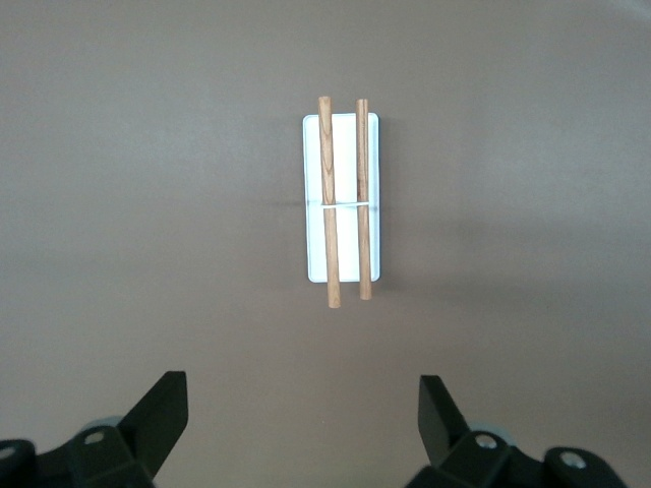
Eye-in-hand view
- the point at (150, 291) depth from viewpoint: 23.4 inches
- farther item, the point at (553, 453) vs the point at (139, 376): The point at (139, 376)
- the point at (355, 192) distance from the point at (258, 401): 14.1 inches
- the point at (553, 453) to the point at (264, 258) dist: 20.0 inches
- the point at (434, 164) depth estimate: 21.9 inches
- lens-to-point at (264, 258) distance: 23.0 inches
- line length the point at (434, 164) to the point at (139, 376): 21.8 inches
